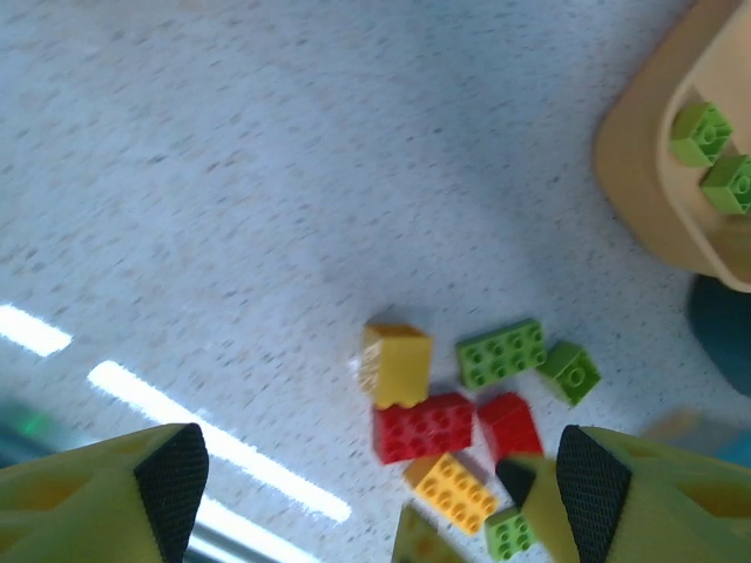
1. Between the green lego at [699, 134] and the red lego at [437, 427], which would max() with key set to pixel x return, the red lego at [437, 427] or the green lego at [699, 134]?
the green lego
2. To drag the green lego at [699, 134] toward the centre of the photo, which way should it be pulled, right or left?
left
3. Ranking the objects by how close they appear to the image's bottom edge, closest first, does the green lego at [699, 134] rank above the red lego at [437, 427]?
no
